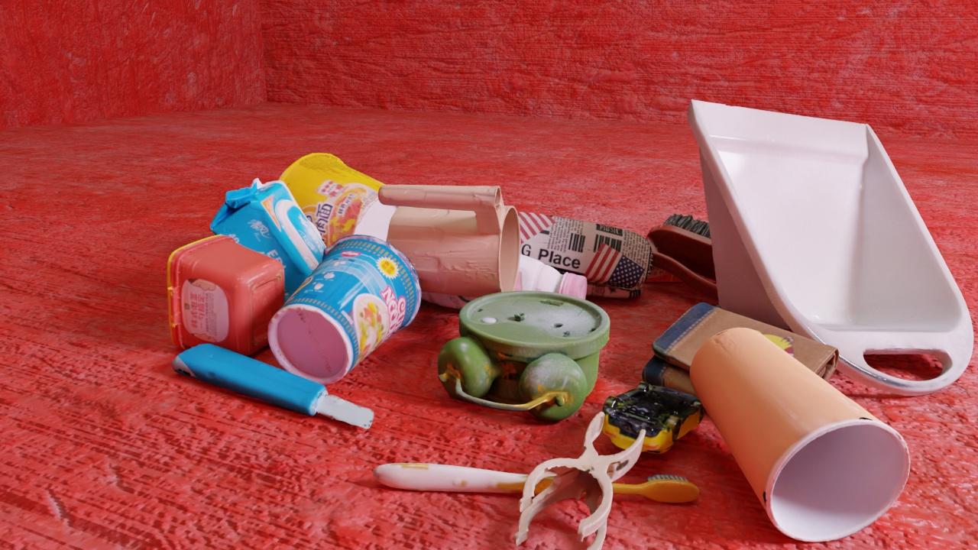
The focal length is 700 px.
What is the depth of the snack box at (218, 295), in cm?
59.7
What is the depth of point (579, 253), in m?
0.695
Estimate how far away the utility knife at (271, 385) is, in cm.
52.0
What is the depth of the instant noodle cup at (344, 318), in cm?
57.1
